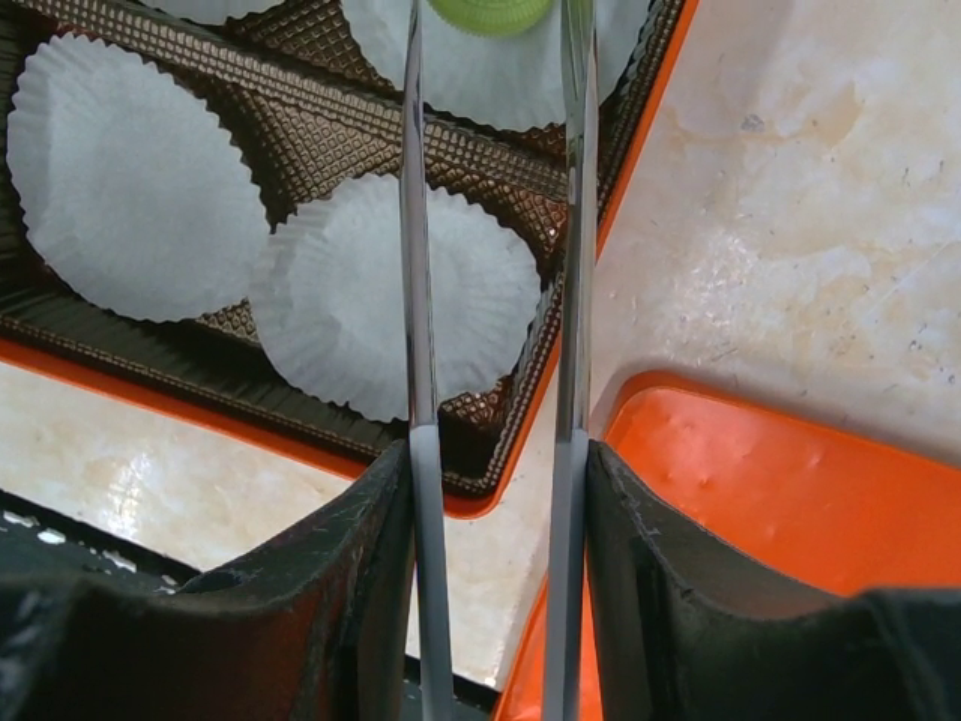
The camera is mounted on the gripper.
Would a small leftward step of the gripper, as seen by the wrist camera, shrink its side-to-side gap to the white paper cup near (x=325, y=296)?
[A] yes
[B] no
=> [A] yes
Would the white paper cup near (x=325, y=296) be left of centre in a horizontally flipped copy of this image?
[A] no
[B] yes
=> [A] no
